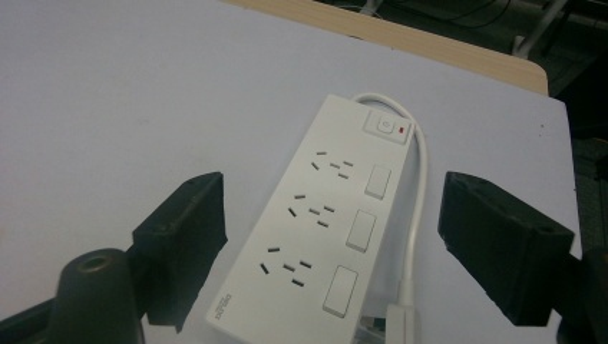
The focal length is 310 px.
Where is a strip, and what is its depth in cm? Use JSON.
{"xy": [323, 231], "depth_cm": 21.8}
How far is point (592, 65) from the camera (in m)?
0.976
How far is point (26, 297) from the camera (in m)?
0.207
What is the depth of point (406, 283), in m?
0.200
